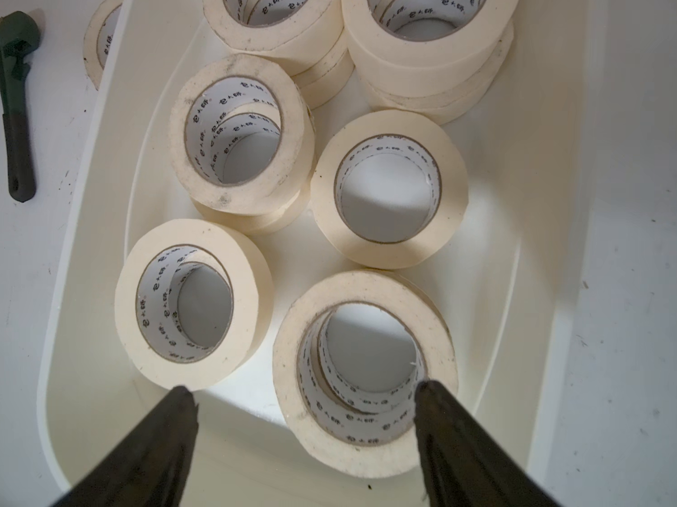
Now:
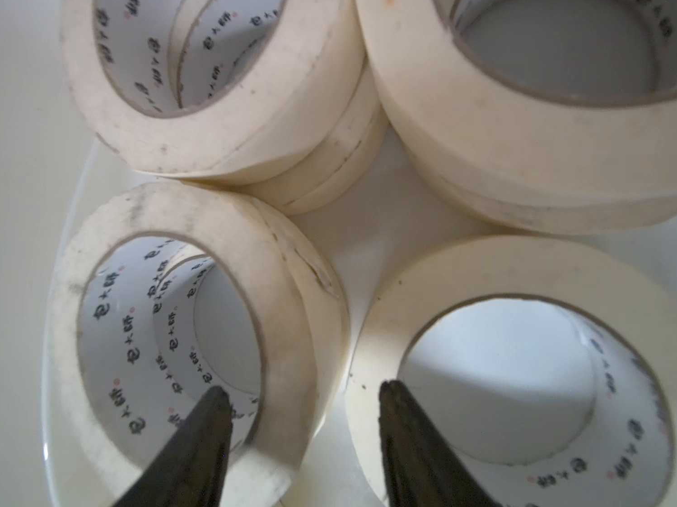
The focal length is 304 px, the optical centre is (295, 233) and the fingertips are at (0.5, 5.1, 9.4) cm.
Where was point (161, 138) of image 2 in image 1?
[248, 35]
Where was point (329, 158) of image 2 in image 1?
[321, 69]
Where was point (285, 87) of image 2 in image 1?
[308, 22]
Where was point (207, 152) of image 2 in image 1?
[270, 43]
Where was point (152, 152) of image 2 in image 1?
[243, 41]
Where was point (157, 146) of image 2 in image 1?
[246, 39]
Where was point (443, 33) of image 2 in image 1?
[368, 11]
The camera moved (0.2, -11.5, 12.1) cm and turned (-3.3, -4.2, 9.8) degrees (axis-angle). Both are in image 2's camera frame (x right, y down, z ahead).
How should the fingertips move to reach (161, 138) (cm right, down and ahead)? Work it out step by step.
Same point in image 1: (248, 35)
Lens distortion: small, but non-square pixels can throw off triangulation
Estimated depth ≈ 10.2 cm
Right of the camera ≈ -4.5 cm
Down from the camera ≈ -3.0 cm
From the fingertips = (right, down, depth) - fingertips = (-4.5, -3.0, 10.2) - (0.5, 5.1, 9.4) = (-5.0, -8.1, 0.8) cm
Between the fingers? no
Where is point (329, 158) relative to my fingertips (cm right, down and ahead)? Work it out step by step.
Same point in image 1: (321, 69)
Lens distortion: small, but non-square pixels can throw off triangulation
Estimated depth ≈ 11.8 cm
Right of the camera ≈ 1.3 cm
Down from the camera ≈ -2.7 cm
From the fingertips = (right, down, depth) - fingertips = (1.3, -2.7, 11.8) - (0.5, 5.1, 9.4) = (0.8, -7.8, 2.4) cm
Between the fingers? no
